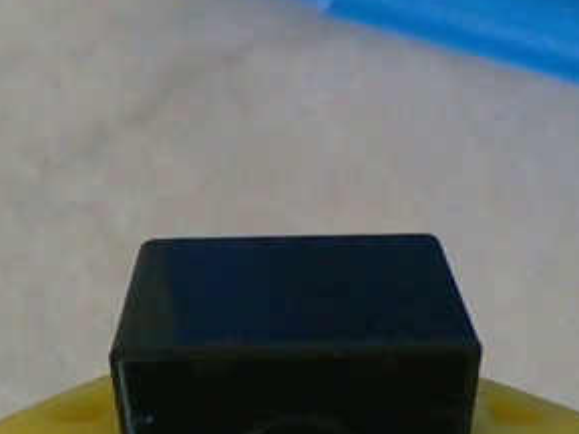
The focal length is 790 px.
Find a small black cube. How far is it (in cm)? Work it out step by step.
Pixel: (294, 372)
Endpoints: (122, 422), (472, 417)
Size in pixels = √((472 − 122)² + (422 − 417)²) = 350 px
Actual size ≈ 3.2 cm
Depth = focal length × actual size / size in pixels = 790 × 3.2 / 350 = 7.2 cm
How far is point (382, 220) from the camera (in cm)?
21.3
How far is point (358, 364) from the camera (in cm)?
7.0
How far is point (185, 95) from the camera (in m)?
0.202
